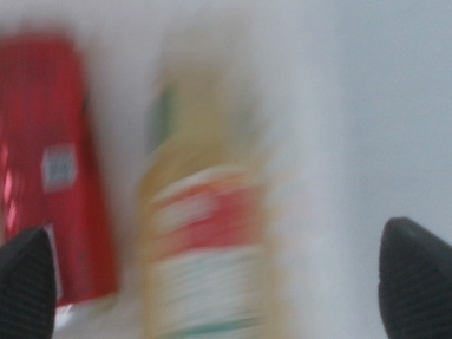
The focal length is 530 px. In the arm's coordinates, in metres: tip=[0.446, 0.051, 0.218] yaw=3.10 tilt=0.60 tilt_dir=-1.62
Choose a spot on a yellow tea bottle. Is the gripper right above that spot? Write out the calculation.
Yellow tea bottle: at (204, 233)
Where the gripper would land: (215, 250)
Offset right in the image ≈ -0.004 m
Offset up in the image ≈ 0.008 m
Image right, in the arm's axes = (cos(yaw), sin(yaw)) = (cos(3.10), sin(3.10)) = (-0.999, 0.042)
Image up, in the arm's axes = (-sin(yaw), cos(yaw)) = (-0.042, -0.999)
Move = offset right × image right + offset up × image up = -0.004 × (-0.999, 0.042) + 0.008 × (-0.042, -0.999) = (0.004, -0.008) m
Target = tip + move = (0.446, 0.051) + (0.004, -0.008) = (0.450, 0.043) m
Length of the move = √(0.004² + (-0.008)²) = 0.009 m
Lined up (within 0.02 m)? 0.009 < 0.02, so yes
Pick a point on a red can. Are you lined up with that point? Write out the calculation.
Red can: at (51, 191)
Where the gripper would land: (215, 250)
Offset right in the image ≈ -0.082 m
Offset up in the image ≈ 0.033 m
Image right, in the arm's axes = (cos(yaw), sin(yaw)) = (cos(3.10), sin(3.10)) = (-0.999, 0.042)
Image up, in the arm's axes = (-sin(yaw), cos(yaw)) = (-0.042, -0.999)
Move = offset right × image right + offset up × image up = -0.082 × (-0.999, 0.042) + 0.033 × (-0.042, -0.999) = (0.081, -0.036) m
Target = tip + move = (0.446, 0.051) + (0.081, -0.036) = (0.527, 0.015) m
Length of the move = √(0.081² + (-0.036)²) = 0.089 m
Lined up (within 0.02 m)? 0.089 ≥ 0.02, so no
